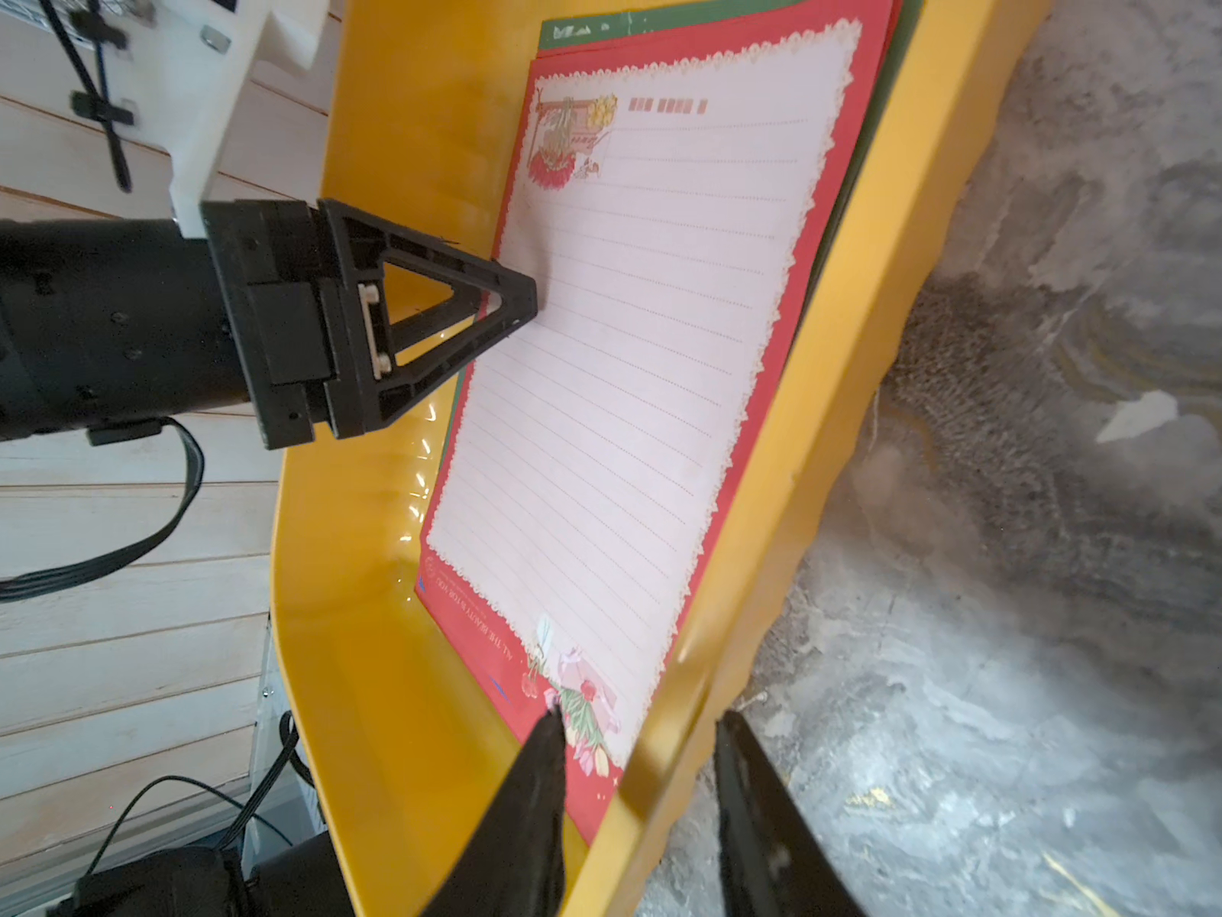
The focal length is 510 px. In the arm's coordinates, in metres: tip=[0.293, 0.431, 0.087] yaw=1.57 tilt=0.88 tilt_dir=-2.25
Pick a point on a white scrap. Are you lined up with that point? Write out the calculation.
White scrap: at (1136, 413)
Going straight down, the gripper lands at: (646, 744)
Gap right in the picture: about 0.068 m
Gap up in the picture: about 0.058 m
Picture right, in the arm's axes = (cos(yaw), sin(yaw)) = (cos(1.57), sin(1.57)) = (0.001, 1.000)
Picture up, in the arm's axes = (-sin(yaw), cos(yaw)) = (-1.000, 0.001)
Move = gap right * picture right + gap up * picture up = 0.068 * (0.001, 1.000) + 0.058 * (-1.000, 0.001) = (-0.058, 0.068) m
New position = tip + move = (0.293, 0.431) + (-0.058, 0.068) = (0.235, 0.499) m
Distance to move = sqrt((-0.058)^2 + 0.068^2) = 0.089 m
Lined up (within 0.02 m)? 0.089 >= 0.02, so no
